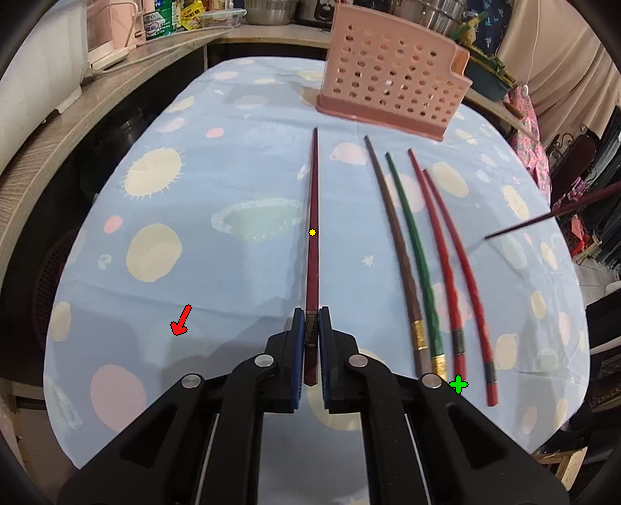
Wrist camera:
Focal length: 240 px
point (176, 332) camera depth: 12.2 centimeters
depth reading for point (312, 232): 16.6 centimeters
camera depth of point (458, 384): 12.7 centimeters
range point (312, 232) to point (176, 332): 11.3 centimeters
